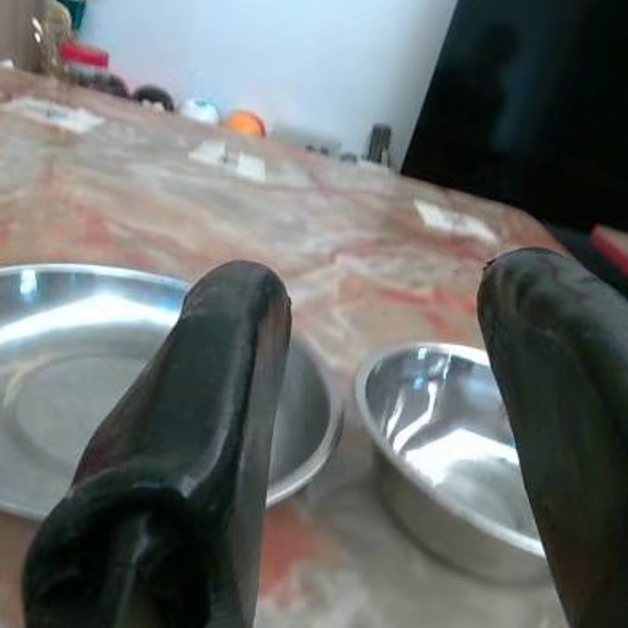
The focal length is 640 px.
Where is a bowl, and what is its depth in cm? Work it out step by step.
Pixel: (430, 406)
Opposite edges: (414, 344), (476, 574)
Size in the image = √((476 - 414)² + (574 - 344)²) = 238 px
True size ≈ 10.4 cm
Distance = focal length · true size / size in the image = 640 · 10.4 / 238 = 28.0 cm
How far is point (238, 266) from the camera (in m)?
0.090
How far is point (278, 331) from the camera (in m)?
0.090
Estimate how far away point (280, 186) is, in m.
0.740
